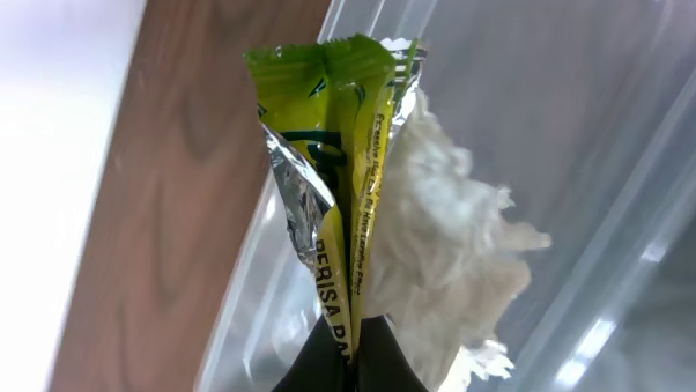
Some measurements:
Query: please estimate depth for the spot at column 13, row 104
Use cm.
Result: 24.0 cm.
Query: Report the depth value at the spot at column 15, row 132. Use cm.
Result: 24.8 cm.
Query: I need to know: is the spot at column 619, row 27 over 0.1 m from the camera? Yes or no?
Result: Yes.
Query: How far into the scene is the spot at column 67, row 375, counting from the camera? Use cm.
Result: 37.8 cm.
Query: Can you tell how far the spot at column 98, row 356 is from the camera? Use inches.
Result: 14.1 in.
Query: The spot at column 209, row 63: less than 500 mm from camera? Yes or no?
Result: Yes.
